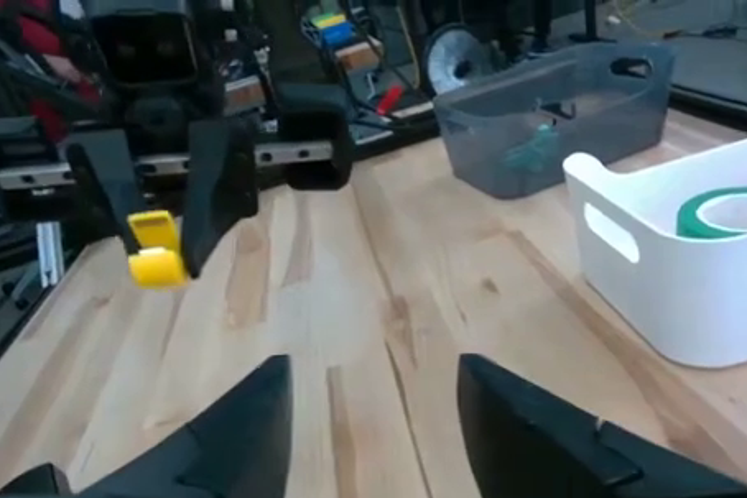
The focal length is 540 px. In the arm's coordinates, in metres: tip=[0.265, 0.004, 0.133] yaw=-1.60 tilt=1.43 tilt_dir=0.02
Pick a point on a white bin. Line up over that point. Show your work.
White bin: at (728, 301)
Going straight down, the gripper lands: below the picture
Gap right in the picture ~ 0.144 m
Gap up in the picture ~ 0.125 m
Picture right, in the arm's axes = (cos(yaw), sin(yaw)) = (cos(-1.60), sin(-1.60)) = (-0.029, -1.000)
Picture up, in the arm's axes = (-sin(yaw), cos(yaw)) = (1.000, -0.029)
Move = gap right * picture right + gap up * picture up = 0.144 * (-0.029, -1.000) + 0.125 * (1.000, -0.029) = (0.121, -0.148) m
Goal = tip + move = (0.265, 0.004) + (0.121, -0.148) = (0.386, -0.144) m
Distance to move = sqrt(0.121**2 + (-0.148)**2) = 0.191 m
Lined up already (within 0.02 m)? 0.191 >= 0.02, so no
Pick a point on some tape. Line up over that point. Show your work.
Tape: at (728, 212)
Going straight down, the gripper lands: below the picture
Gap right in the picture ~ 0.186 m
Gap up in the picture ~ 0.195 m
Picture right, in the arm's axes = (cos(yaw), sin(yaw)) = (cos(-1.60), sin(-1.60)) = (-0.029, -1.000)
Picture up, in the arm's axes = (-sin(yaw), cos(yaw)) = (1.000, -0.029)
Move = gap right * picture right + gap up * picture up = 0.186 * (-0.029, -1.000) + 0.195 * (1.000, -0.029) = (0.190, -0.192) m
Goal = tip + move = (0.265, 0.004) + (0.190, -0.192) = (0.455, -0.188) m
Distance to move = sqrt(0.190**2 + (-0.192)**2) = 0.270 m
Lined up already (within 0.02 m)? 0.270 >= 0.02, so no
